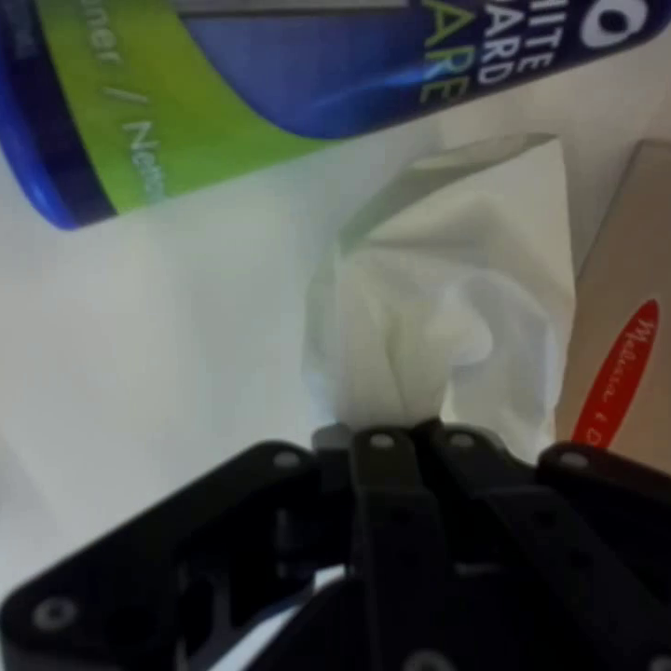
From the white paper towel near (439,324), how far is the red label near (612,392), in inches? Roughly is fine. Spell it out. Three inches
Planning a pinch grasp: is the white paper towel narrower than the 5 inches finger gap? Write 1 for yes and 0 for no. 1
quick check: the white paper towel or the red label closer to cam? The white paper towel
